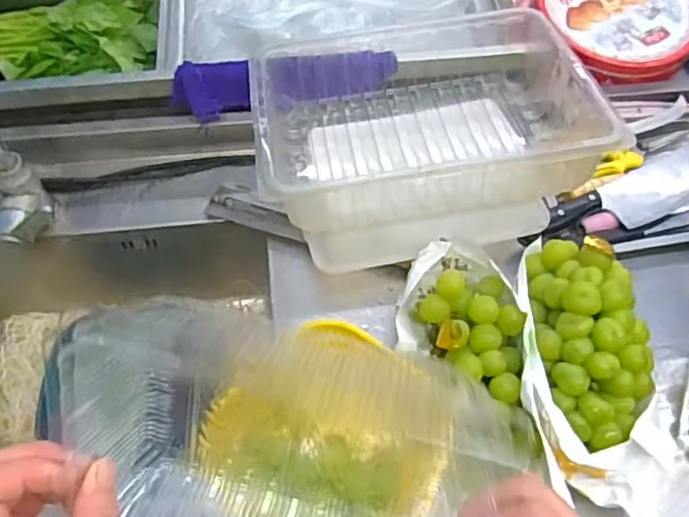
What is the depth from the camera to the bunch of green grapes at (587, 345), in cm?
60.2
